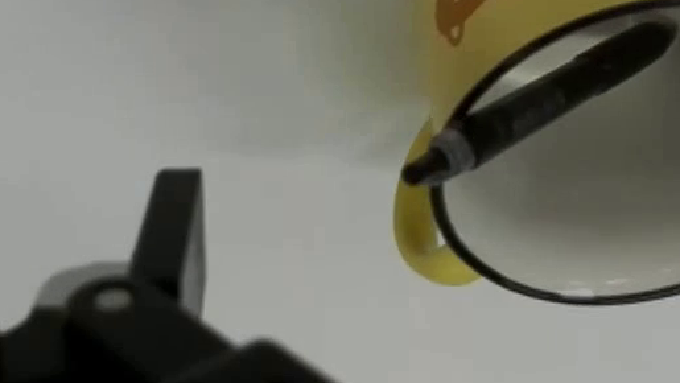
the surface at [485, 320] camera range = 41.2 cm
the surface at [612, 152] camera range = 28.4 cm
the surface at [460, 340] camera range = 42.3 cm
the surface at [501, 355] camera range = 43.3 cm
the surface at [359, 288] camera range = 39.3 cm
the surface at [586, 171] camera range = 28.0 cm
